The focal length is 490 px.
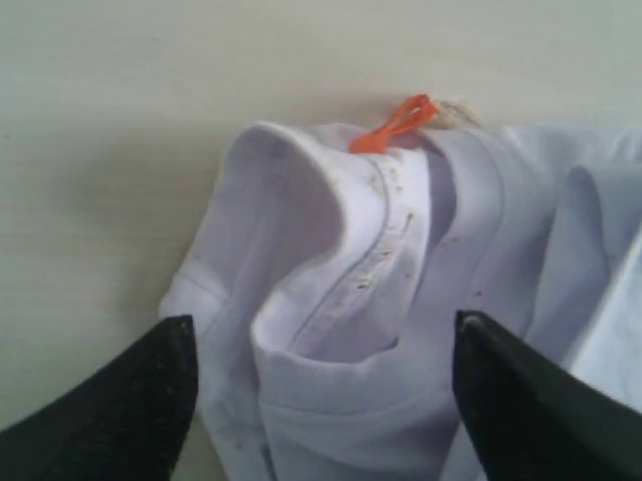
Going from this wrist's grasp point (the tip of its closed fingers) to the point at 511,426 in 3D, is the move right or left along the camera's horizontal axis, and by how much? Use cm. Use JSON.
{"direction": "right", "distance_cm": 3.3}

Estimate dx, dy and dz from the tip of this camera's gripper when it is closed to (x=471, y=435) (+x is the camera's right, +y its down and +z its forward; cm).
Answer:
(3.2, 1.6, -1.0)

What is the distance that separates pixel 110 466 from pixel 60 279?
0.09m

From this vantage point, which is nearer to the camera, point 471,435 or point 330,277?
point 471,435

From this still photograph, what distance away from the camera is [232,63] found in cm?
17.7

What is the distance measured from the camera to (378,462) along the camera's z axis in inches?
6.05

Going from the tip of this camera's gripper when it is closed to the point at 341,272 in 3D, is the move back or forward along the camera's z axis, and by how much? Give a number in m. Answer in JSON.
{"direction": "forward", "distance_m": 0.028}

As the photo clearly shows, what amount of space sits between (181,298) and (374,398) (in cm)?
6.8

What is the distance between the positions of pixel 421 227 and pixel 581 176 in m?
0.07

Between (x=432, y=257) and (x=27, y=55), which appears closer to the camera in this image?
(x=27, y=55)

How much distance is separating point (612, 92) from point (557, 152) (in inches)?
2.61

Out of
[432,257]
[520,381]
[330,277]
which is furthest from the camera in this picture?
[432,257]

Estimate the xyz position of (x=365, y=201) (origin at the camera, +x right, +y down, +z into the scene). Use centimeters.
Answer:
(1.4, -0.5, 14.4)

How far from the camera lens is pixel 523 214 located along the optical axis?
0.20 meters

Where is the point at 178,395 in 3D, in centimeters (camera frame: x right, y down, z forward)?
(-3.0, 3.7, 10.5)

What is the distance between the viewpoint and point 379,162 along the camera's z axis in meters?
0.16

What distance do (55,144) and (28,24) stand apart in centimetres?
4.0

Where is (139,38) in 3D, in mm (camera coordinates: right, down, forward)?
(-60, -61, 168)

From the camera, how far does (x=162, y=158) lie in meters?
0.16

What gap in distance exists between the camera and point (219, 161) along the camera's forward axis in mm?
170

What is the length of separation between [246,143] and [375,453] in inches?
4.28

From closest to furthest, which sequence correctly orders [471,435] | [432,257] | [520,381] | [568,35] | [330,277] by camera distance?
[520,381] → [471,435] → [330,277] → [432,257] → [568,35]

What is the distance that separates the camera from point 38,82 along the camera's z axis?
156 millimetres

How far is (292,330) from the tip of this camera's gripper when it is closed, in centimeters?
3.2

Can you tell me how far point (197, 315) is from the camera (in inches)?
6.27

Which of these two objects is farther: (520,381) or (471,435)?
(471,435)

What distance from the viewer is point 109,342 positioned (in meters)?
0.15
